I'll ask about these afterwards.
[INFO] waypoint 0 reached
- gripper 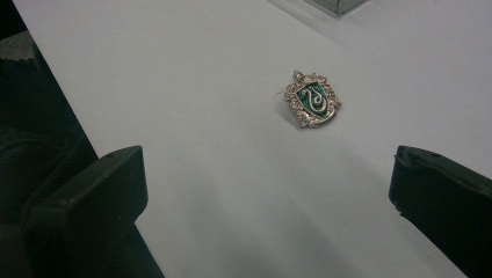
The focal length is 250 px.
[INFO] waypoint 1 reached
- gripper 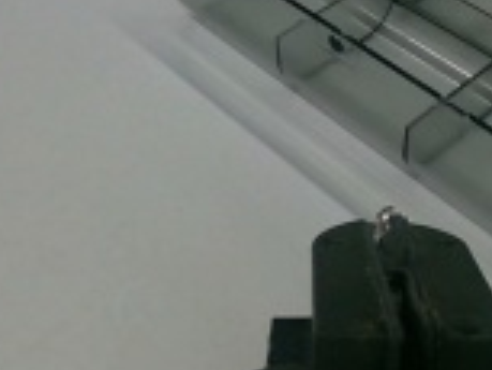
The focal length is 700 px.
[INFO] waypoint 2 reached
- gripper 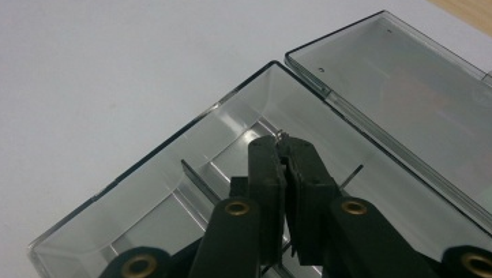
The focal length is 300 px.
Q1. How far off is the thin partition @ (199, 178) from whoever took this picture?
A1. 14.8 centimetres

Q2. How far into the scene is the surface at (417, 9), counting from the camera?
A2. 21.9 centimetres

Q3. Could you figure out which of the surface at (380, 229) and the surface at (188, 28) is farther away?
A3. the surface at (188, 28)

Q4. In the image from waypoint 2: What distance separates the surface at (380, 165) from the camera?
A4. 15.5 centimetres

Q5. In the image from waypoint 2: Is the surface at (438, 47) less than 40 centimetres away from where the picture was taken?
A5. yes

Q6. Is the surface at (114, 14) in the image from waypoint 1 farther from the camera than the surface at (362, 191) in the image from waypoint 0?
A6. yes

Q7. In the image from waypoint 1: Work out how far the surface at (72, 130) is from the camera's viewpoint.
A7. 25.5 centimetres

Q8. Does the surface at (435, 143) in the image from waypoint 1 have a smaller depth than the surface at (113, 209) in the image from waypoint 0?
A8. no

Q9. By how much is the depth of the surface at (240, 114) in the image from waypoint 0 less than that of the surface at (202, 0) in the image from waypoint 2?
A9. 4.7 centimetres

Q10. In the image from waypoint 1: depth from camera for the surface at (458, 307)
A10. 7.9 centimetres

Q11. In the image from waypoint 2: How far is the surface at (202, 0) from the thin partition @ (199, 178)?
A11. 14.0 centimetres

